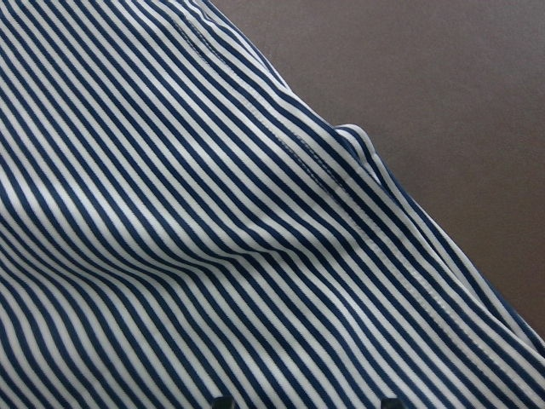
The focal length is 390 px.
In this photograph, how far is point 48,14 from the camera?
219 mm

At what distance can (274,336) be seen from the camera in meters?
0.167

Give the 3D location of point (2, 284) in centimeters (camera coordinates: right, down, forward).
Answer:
(-12.6, 3.8, 18.3)

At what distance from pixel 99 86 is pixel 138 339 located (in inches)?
5.05

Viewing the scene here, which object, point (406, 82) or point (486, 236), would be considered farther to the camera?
point (406, 82)

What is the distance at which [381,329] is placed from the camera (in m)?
0.168

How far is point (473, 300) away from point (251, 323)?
0.312ft

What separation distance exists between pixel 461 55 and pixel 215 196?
0.483ft

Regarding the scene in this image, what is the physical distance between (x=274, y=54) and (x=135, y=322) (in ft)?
0.498

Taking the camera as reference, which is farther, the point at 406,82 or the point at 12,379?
the point at 406,82

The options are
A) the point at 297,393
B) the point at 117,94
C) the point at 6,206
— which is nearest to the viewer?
the point at 297,393

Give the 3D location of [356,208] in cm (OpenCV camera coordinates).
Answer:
(3.8, 0.2, 18.0)

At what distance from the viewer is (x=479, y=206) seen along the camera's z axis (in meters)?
0.184

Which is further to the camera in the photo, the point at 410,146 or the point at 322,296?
the point at 410,146

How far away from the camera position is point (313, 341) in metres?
0.166

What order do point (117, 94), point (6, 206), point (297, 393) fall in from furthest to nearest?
point (117, 94)
point (6, 206)
point (297, 393)

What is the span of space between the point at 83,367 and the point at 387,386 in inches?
5.04

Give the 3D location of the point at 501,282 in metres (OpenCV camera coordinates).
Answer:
(0.101, 0.035, 0.174)

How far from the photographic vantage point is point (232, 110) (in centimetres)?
19.6

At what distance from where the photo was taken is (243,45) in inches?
8.09

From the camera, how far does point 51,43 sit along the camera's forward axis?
21.3 centimetres

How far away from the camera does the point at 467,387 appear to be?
159 millimetres

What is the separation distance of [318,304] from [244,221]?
49 millimetres
